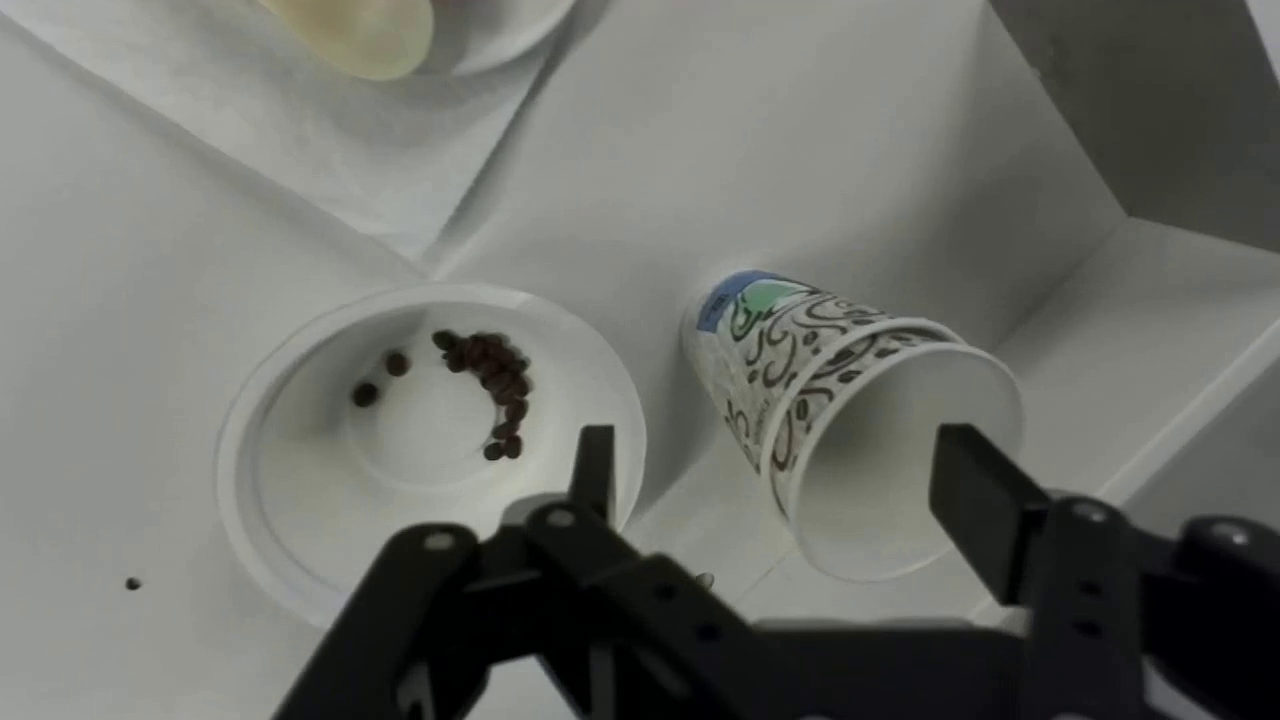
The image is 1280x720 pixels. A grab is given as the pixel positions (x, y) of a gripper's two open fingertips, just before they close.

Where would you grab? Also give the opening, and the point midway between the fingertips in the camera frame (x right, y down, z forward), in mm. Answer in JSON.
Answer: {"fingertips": [[832, 292], [947, 432]], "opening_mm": 87, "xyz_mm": [88, 2, 260]}

